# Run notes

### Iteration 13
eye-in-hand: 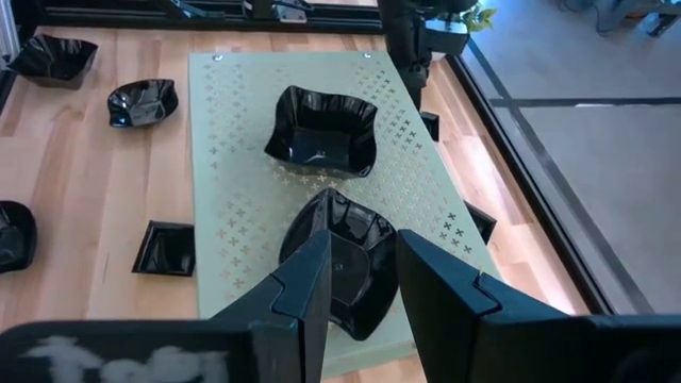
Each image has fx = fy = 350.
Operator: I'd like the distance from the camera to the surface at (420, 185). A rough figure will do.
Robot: 319 mm
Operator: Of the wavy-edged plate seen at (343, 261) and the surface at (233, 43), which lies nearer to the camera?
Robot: the wavy-edged plate seen at (343, 261)
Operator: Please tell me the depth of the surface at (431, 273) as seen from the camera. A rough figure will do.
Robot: 79 mm

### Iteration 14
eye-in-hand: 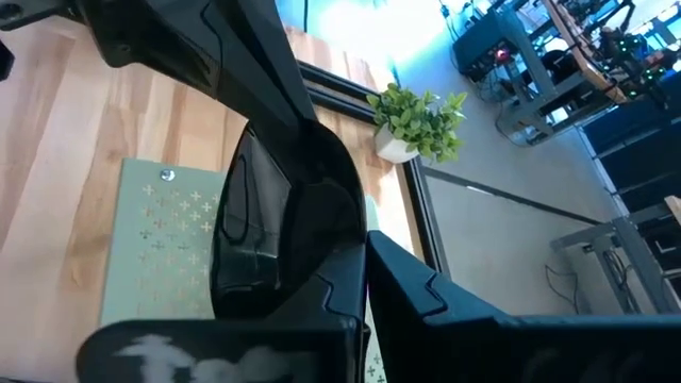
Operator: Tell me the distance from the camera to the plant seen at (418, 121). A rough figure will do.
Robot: 558 mm
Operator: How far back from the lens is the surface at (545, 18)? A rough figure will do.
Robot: 3560 mm
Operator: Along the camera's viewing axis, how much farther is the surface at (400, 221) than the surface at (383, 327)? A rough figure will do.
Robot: 518 mm
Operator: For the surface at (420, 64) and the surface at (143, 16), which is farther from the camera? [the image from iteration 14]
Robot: the surface at (420, 64)
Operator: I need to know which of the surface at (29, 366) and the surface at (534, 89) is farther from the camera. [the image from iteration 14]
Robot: the surface at (534, 89)

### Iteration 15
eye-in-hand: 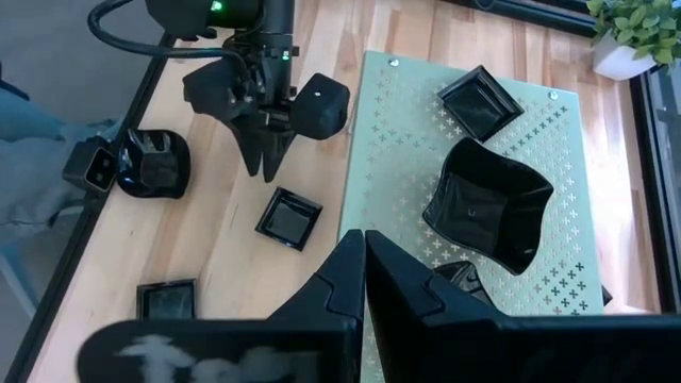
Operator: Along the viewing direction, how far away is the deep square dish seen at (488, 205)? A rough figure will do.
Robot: 303 mm
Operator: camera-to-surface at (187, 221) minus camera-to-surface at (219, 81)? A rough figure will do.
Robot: 129 mm

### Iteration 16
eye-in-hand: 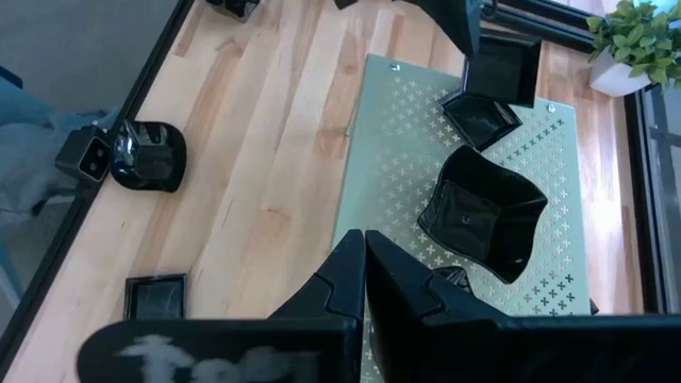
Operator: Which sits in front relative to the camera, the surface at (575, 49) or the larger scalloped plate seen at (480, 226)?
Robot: the larger scalloped plate seen at (480, 226)
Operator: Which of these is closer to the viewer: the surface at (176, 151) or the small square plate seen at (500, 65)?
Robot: the small square plate seen at (500, 65)
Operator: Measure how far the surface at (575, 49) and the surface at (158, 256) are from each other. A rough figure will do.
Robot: 736 mm
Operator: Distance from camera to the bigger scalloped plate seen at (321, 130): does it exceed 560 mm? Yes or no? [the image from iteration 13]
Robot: no
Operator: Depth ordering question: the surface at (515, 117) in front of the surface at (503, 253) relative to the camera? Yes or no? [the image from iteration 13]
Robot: no
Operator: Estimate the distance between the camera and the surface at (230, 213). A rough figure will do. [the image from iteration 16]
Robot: 423 mm
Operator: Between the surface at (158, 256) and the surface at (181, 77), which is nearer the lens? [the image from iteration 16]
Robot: the surface at (158, 256)
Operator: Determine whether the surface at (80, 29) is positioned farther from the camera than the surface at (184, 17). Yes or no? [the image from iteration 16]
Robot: yes
